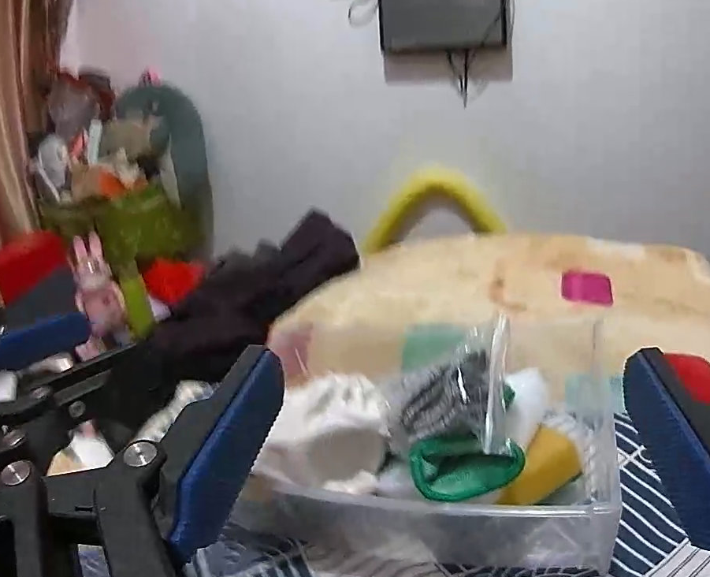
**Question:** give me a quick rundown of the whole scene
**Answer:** A clear plastic bin of soft items sits on striped fabric between blue-padded gripper fingers. Behind it are a cream patterned cover, a yellow curved object and a pale wall with a dark box mounted on it. The left side is cluttered with dark fabric, a rabbit toy and a green container full of odds and ends.

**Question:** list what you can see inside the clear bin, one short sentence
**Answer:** The bin holds a bunched white cloth, a grey item in clear plastic wrap, a green-edged item, a yellow block and some other white items.

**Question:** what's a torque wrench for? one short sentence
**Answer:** A torque wrench tightens a fastener to a set torque.

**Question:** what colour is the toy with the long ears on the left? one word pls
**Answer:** Pink

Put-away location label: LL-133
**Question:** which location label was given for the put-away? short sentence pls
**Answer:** The put-away location label is LL-133.

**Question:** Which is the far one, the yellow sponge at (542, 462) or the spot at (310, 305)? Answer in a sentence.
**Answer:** The spot at (310, 305) is deeper.

